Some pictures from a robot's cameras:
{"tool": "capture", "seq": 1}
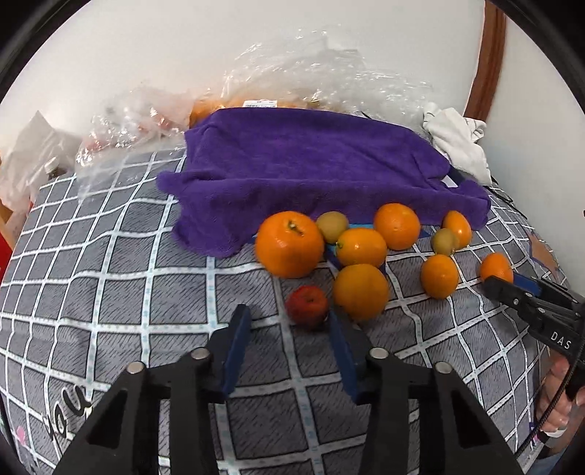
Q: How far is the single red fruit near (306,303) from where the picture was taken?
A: Roughly 11.5 cm from the viewpoint.
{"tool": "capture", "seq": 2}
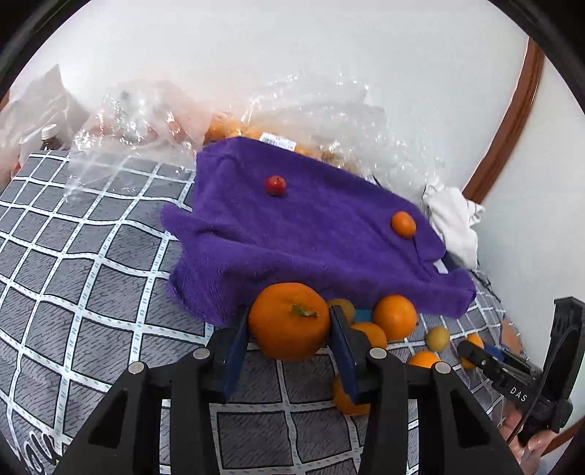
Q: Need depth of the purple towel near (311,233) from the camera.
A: The depth is 22.2 cm.
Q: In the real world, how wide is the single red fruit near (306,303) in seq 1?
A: Looks like 2.3 cm.
